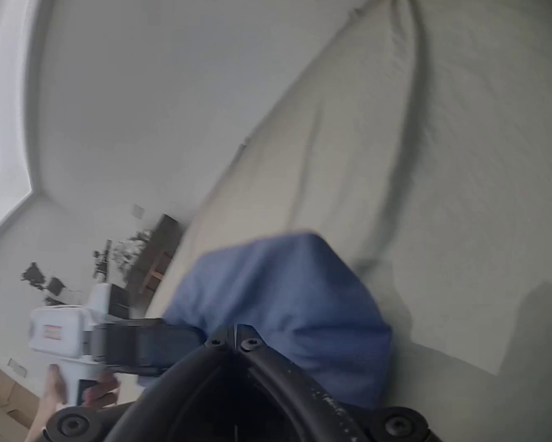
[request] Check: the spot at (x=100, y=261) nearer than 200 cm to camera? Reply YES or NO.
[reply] YES
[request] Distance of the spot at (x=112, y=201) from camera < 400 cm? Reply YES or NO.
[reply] YES
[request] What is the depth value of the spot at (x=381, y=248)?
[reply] The depth is 16 cm.
